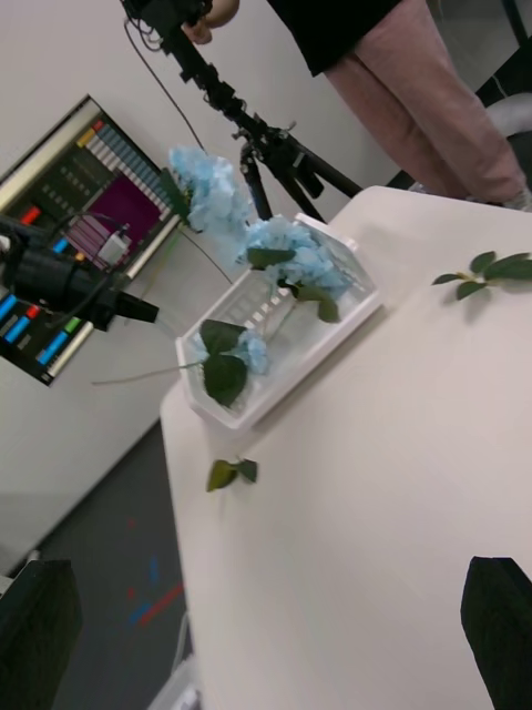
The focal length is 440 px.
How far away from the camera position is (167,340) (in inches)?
99.76

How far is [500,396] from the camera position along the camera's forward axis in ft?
1.55

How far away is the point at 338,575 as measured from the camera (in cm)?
48.0

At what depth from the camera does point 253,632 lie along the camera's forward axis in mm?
513

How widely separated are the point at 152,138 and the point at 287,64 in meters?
0.79

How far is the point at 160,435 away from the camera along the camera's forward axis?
8.835 feet

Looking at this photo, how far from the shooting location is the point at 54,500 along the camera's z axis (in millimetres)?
2840

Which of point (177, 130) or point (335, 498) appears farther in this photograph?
point (177, 130)

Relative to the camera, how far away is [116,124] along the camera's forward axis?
191.3 centimetres

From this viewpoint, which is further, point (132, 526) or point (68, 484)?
point (68, 484)

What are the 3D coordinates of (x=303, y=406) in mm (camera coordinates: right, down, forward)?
(68, 80, 696)

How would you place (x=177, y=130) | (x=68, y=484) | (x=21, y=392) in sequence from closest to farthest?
(x=177, y=130) < (x=21, y=392) < (x=68, y=484)

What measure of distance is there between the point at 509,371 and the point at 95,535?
8.551ft

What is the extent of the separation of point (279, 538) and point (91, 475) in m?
2.58

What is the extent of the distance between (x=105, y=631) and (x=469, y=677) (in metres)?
2.06

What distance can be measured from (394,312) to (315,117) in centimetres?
207.7

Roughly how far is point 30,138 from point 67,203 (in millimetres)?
403

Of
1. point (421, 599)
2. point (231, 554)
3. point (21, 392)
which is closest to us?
point (421, 599)

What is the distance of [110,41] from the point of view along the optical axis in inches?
73.20

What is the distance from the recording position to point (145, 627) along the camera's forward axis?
178.5 cm

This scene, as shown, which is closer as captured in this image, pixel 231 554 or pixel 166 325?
pixel 231 554

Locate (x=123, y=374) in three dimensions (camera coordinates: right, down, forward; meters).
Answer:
(-0.805, 0.105, 2.564)

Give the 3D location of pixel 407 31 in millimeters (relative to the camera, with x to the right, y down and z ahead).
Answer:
(410, -907, 1202)
